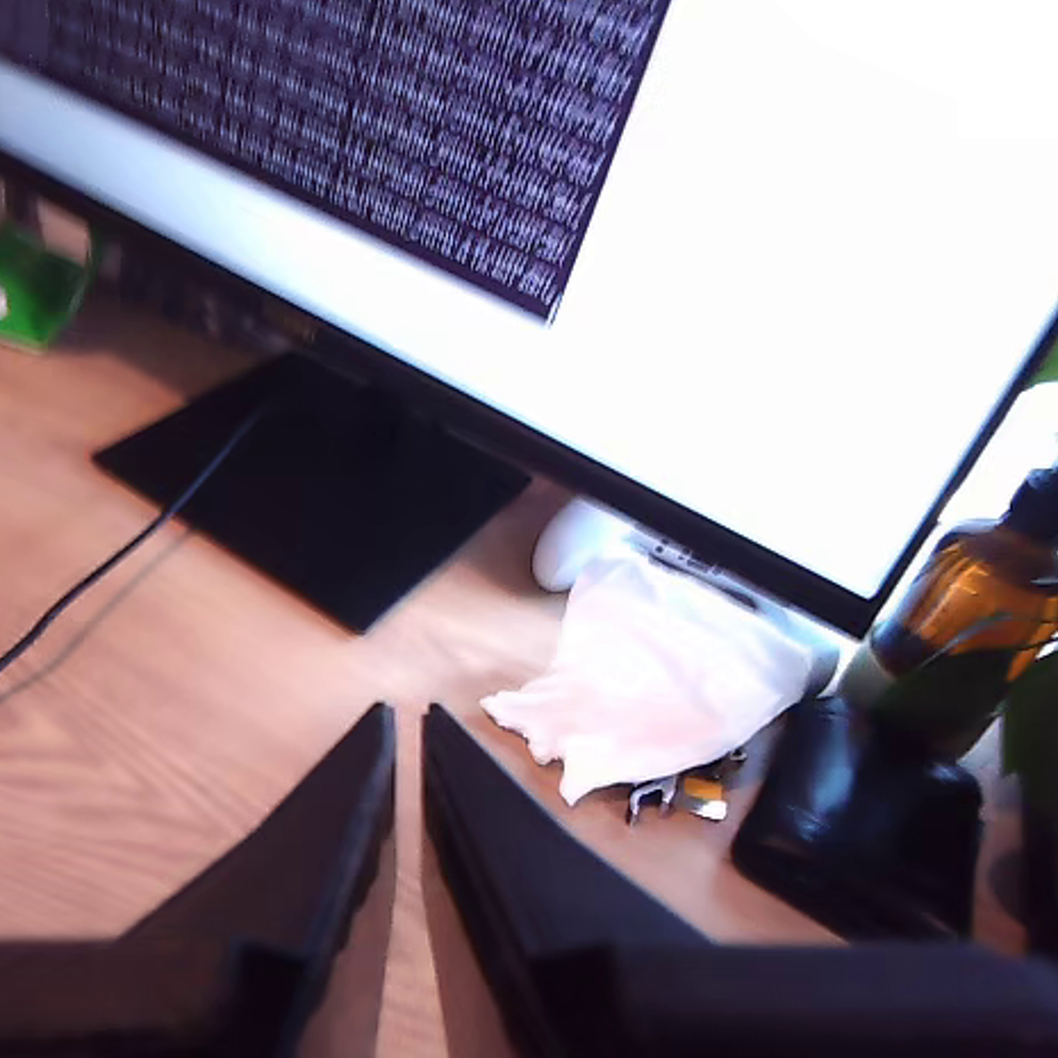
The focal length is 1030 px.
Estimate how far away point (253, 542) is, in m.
0.523
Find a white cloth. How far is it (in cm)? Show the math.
Pixel: (672, 672)
Opposite edges: (564, 796), (723, 594)
Apparent size = √((723 − 564)² + (796 − 594)²) = 257 px
Real size ≈ 11.2 cm
Distance = focal length × real size ÷ apparent size = 1030 × 11.2 ÷ 257 = 44.9 cm
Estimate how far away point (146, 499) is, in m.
0.540
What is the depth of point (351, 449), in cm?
59.9
